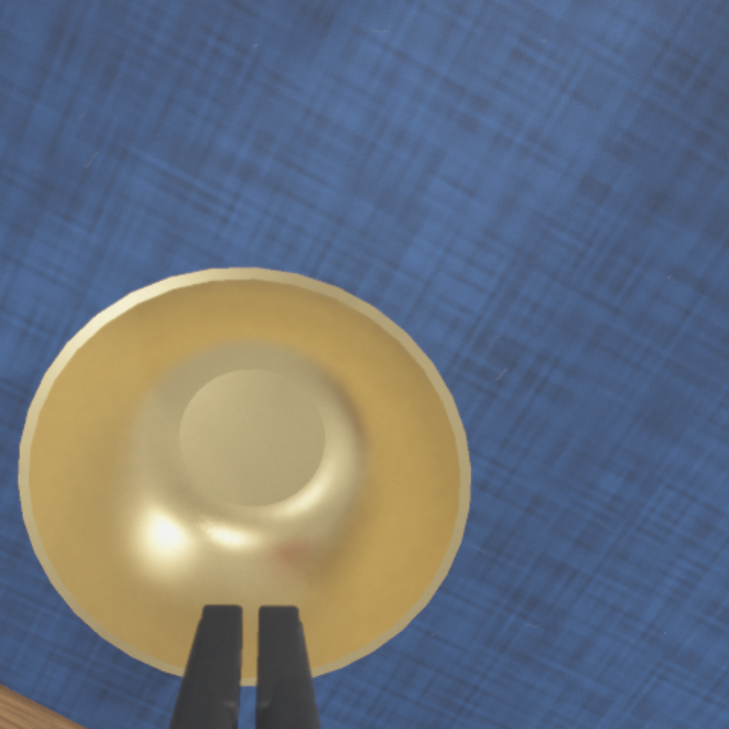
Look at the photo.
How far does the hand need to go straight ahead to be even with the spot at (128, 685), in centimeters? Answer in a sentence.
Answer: The axial distance from the jaws to the spot at (128, 685) is 12.0cm.
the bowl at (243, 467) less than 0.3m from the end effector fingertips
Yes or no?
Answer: Yes.
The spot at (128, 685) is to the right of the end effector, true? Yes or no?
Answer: No.
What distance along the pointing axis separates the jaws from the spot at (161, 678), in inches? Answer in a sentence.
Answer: Moving straight along its axis, the tool tip reaches the level of the spot at (161, 678) after 4.7in.
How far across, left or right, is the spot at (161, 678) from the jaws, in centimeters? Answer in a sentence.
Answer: The left/right gap between the gripper fingers and the spot at (161, 678) measures 4.0cm to the left.
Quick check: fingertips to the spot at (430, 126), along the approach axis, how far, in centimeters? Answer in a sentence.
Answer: Along where the gripper points, the separation between its tips and the spot at (430, 126) is 11.9cm.
